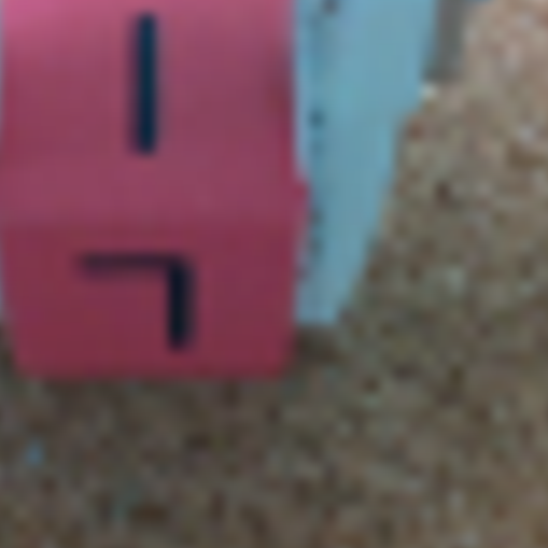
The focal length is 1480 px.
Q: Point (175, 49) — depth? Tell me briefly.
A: Seen from the camera, point (175, 49) lies at a depth of 16.7 cm.
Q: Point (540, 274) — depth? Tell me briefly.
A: Seen from the camera, point (540, 274) lies at a depth of 19.2 cm.
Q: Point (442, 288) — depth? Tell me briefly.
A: Seen from the camera, point (442, 288) lies at a depth of 19.1 cm.
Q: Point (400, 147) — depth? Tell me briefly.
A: Seen from the camera, point (400, 147) lies at a depth of 20.2 cm.
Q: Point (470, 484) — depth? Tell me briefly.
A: Seen from the camera, point (470, 484) lies at a depth of 17.7 cm.
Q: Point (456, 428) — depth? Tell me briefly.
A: Seen from the camera, point (456, 428) lies at a depth of 18.0 cm.
